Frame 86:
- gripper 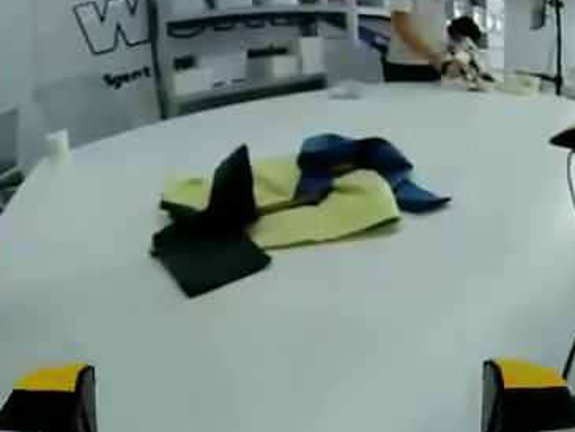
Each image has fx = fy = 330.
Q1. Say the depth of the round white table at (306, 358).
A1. 21.6 centimetres

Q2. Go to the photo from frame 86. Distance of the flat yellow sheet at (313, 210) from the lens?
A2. 39.6 centimetres

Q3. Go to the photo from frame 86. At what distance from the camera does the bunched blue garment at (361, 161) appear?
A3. 49.1 centimetres

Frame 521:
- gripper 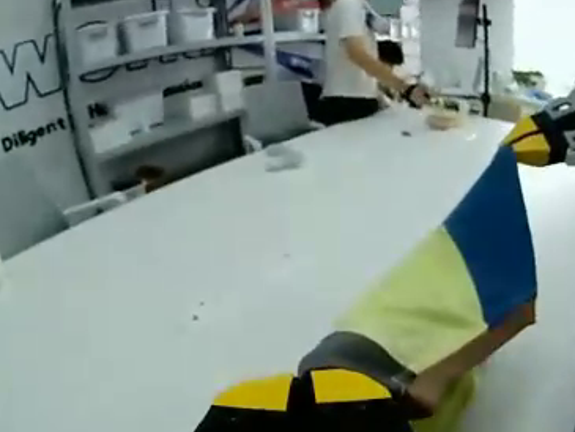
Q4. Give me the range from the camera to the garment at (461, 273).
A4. 22.3 centimetres

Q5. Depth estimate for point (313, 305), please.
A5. 53.8 centimetres

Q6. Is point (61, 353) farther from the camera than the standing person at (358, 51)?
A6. no

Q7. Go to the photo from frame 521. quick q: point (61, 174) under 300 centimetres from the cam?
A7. yes

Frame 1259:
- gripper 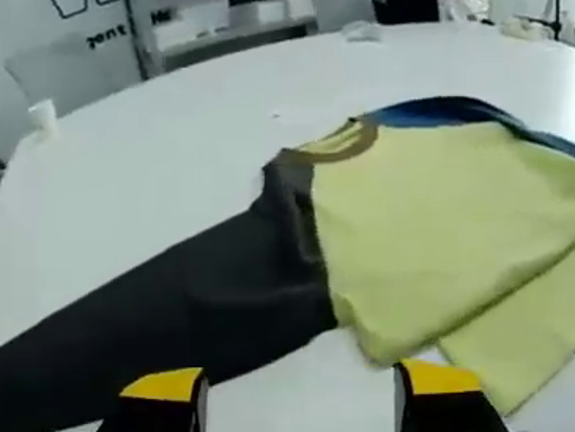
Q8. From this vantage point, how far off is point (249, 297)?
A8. 21.6 centimetres

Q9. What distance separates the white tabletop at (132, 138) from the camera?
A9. 49.4 centimetres

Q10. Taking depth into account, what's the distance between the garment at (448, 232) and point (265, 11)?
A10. 236.8 centimetres

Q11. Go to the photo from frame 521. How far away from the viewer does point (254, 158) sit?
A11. 122.3 centimetres

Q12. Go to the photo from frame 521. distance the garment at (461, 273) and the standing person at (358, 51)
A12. 146.8 centimetres

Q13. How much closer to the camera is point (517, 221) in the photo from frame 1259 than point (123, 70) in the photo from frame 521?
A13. 199.8 centimetres

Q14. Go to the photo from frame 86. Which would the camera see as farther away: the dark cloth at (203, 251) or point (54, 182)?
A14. point (54, 182)

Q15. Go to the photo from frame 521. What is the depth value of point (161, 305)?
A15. 55.8 centimetres

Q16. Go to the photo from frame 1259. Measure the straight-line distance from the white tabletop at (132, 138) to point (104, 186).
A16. 14.9 centimetres

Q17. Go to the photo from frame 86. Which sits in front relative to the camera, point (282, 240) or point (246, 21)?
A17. point (282, 240)

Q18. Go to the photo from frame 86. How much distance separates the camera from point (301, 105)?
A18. 102.7 centimetres

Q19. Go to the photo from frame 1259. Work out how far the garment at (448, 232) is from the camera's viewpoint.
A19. 24.1 centimetres

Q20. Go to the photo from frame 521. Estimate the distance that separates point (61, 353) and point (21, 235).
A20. 69.8 centimetres

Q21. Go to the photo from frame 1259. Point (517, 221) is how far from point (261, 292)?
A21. 21.9 centimetres

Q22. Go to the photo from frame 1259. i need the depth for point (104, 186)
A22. 37.7 centimetres

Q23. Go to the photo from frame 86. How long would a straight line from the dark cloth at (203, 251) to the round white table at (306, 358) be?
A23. 16.4 centimetres

